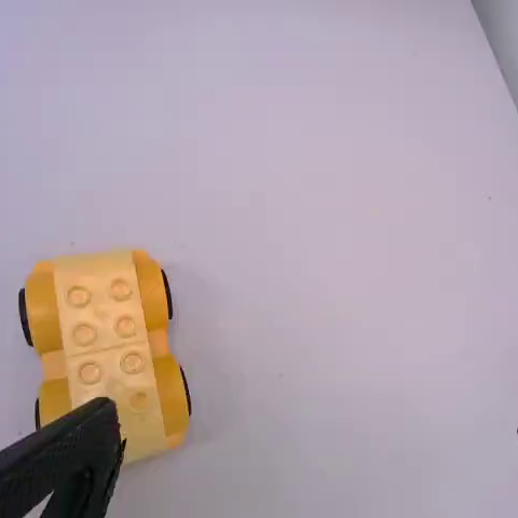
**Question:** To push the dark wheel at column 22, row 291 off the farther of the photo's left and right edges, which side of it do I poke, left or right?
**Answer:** Left

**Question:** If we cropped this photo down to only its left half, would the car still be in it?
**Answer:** Yes

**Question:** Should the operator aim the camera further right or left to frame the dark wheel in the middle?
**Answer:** Left

